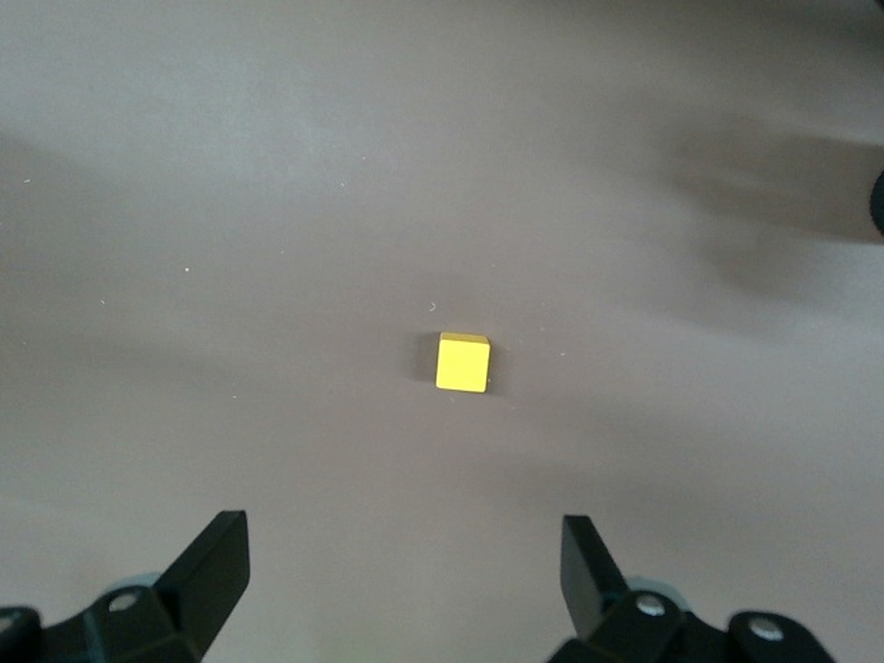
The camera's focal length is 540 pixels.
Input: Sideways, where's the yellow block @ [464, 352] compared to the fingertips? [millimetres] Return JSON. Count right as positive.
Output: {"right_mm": 33}
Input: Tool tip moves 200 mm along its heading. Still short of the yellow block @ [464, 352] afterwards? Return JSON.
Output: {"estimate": true}
